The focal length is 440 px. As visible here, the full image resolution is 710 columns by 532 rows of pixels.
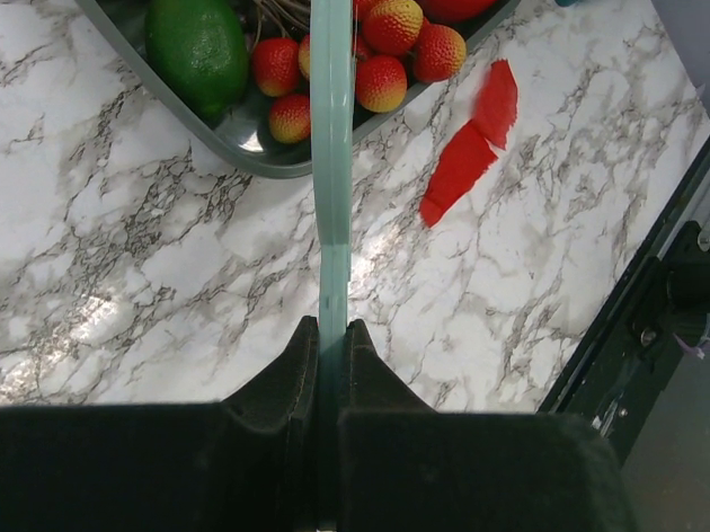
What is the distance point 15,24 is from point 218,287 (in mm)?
210

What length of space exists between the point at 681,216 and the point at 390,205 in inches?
18.01

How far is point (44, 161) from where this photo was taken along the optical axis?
11.23 inches

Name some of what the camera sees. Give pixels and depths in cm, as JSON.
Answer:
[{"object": "mint-green brush", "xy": [331, 166], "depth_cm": 11.1}]

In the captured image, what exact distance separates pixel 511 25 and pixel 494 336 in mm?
328

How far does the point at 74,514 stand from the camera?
0.107 feet

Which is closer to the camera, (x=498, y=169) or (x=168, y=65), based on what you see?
(x=168, y=65)

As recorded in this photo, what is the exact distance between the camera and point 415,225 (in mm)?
408

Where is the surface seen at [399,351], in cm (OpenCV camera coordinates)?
(4.0, 7.7, 39.7)

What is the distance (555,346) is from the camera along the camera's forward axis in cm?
48.3

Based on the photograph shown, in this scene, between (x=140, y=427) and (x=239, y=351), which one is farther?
(x=239, y=351)

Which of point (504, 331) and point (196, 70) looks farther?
point (504, 331)

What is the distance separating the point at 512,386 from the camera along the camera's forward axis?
0.454 metres

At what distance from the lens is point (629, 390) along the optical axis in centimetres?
53.2

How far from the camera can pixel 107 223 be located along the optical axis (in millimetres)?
300

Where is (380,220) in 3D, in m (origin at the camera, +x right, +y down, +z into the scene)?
(0.022, -0.040, 0.392)

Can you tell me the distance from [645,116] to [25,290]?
0.684 m

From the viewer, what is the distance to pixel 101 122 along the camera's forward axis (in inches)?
11.81
